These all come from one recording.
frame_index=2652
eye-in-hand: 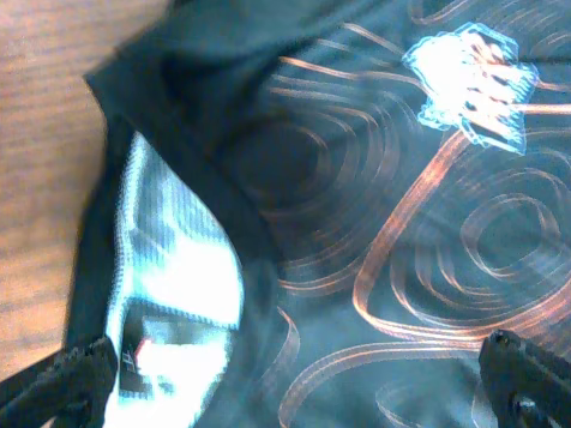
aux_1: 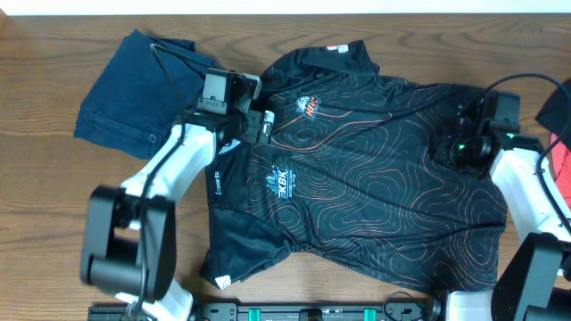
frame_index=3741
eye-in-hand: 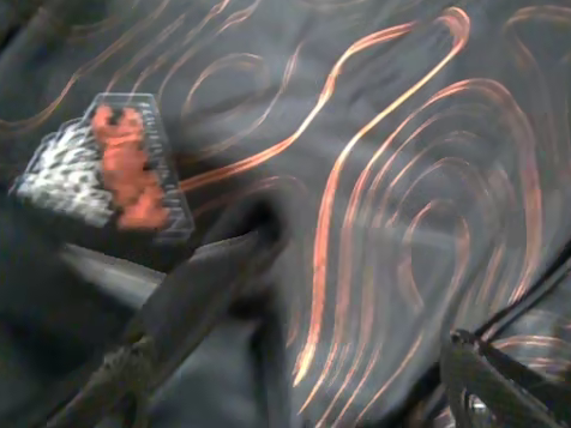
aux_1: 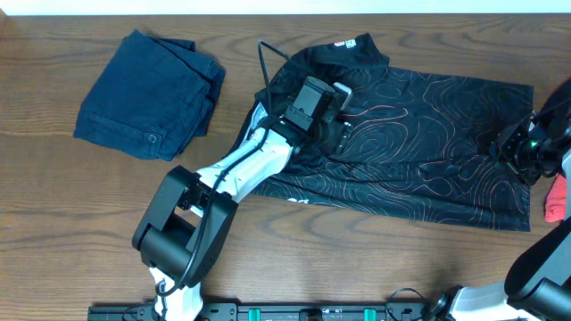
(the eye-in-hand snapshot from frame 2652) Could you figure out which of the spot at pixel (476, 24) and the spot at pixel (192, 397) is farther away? spot at pixel (476, 24)
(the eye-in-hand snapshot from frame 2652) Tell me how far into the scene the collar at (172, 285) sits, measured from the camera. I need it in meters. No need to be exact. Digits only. 0.16
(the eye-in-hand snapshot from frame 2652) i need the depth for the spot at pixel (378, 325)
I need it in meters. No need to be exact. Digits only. 0.17
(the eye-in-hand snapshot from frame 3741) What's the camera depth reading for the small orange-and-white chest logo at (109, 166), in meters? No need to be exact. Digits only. 0.17
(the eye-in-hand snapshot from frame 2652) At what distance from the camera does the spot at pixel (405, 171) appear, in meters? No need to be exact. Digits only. 0.18
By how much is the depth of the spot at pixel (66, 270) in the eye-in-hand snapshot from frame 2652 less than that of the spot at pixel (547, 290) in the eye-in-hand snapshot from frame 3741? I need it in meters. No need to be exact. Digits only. 0.03
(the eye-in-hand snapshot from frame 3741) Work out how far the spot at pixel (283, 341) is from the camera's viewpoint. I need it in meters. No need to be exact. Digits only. 0.16
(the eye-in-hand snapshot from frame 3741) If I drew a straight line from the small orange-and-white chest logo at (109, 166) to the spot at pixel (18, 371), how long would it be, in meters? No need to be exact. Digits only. 0.08
